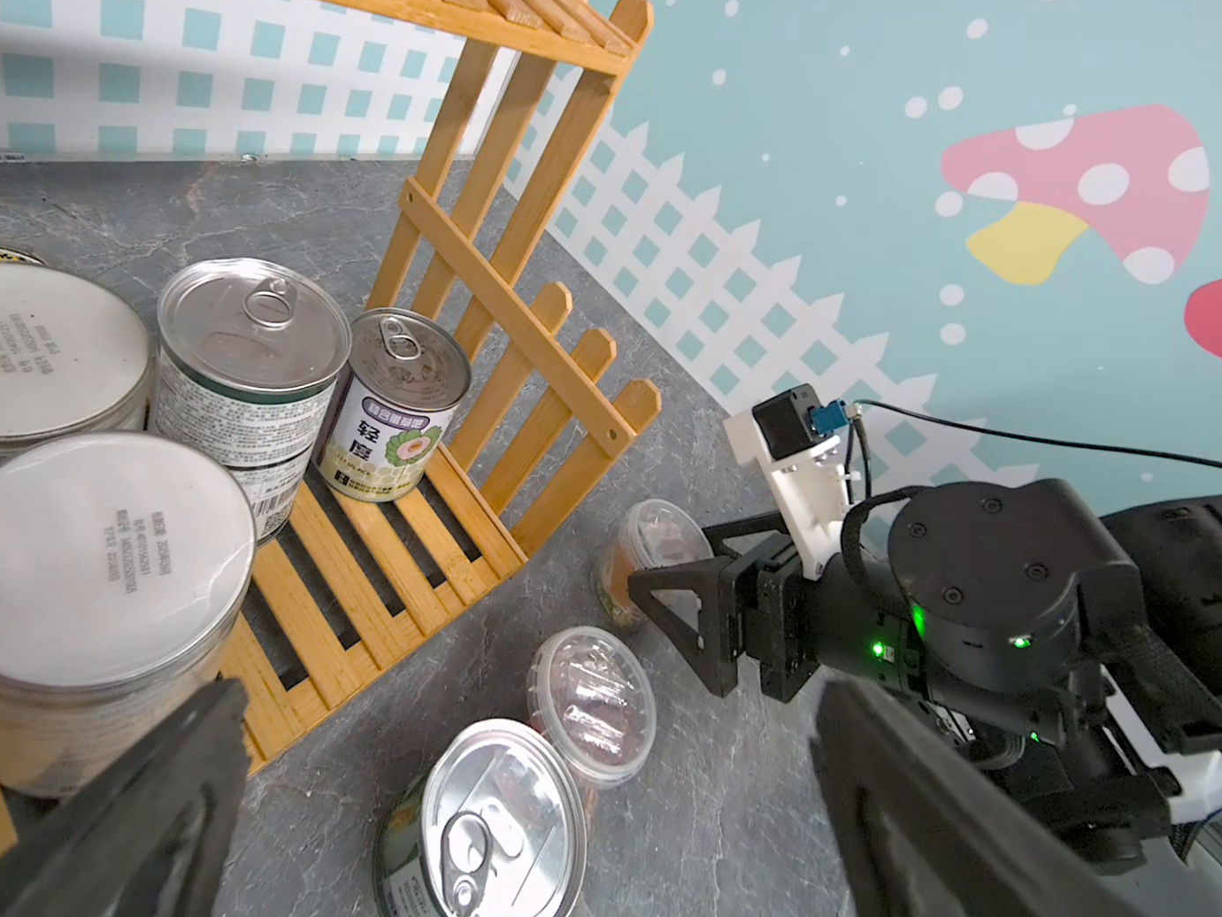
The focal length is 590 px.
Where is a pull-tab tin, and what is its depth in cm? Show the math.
Location: (494, 826)
Edge pixels: (386, 825), (584, 825)
Apparent size = 584 − 386 = 198 px
Real size ≈ 8.5 cm
Distance = focal length × real size ÷ apparent size = 590 × 8.5 ÷ 198 = 25.3 cm
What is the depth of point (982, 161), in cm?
55.6
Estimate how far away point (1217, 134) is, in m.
0.467
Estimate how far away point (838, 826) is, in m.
0.086
